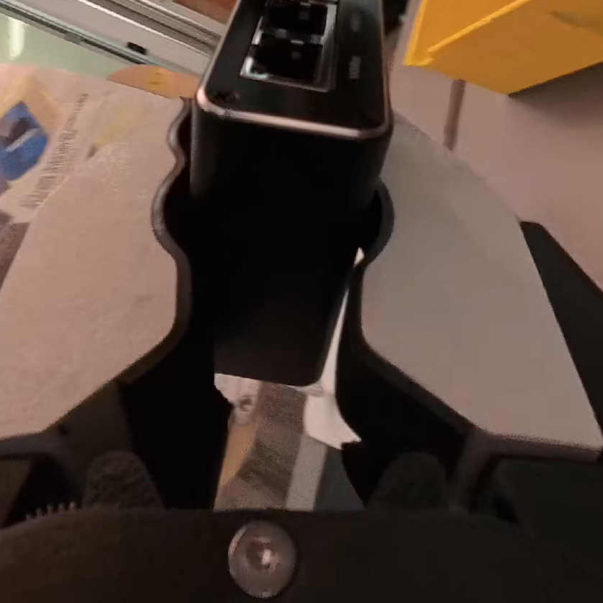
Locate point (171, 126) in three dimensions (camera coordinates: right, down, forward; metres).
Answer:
(-0.026, -0.035, 0.111)

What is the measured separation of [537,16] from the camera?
0.363 m

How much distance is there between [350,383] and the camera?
3.09 inches

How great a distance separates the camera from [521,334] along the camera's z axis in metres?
0.079

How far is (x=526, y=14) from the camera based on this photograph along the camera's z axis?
363mm

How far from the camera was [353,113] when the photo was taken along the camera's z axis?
7.7 cm

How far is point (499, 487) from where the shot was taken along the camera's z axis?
68 millimetres

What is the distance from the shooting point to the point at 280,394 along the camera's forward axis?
1.467 meters

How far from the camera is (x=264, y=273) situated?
9.7 cm

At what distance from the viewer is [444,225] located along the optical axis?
0.303 ft
